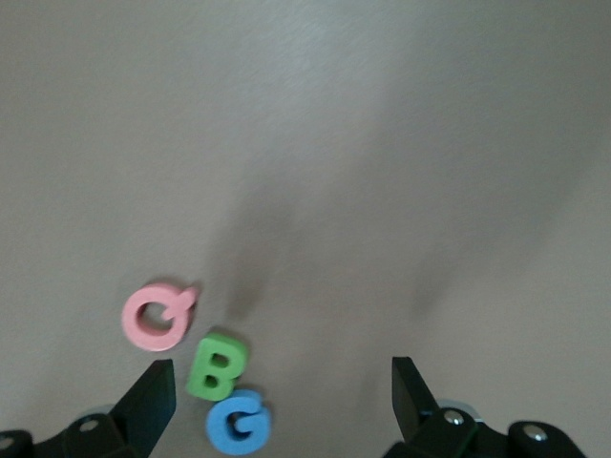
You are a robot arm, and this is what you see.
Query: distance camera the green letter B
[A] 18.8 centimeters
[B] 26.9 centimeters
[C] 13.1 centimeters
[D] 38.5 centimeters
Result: A
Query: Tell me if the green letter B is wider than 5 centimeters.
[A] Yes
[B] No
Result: B
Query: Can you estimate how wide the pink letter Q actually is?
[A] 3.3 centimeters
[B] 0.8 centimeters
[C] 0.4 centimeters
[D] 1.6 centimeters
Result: A
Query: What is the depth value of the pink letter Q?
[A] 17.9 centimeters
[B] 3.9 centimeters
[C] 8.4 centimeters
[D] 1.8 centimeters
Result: A
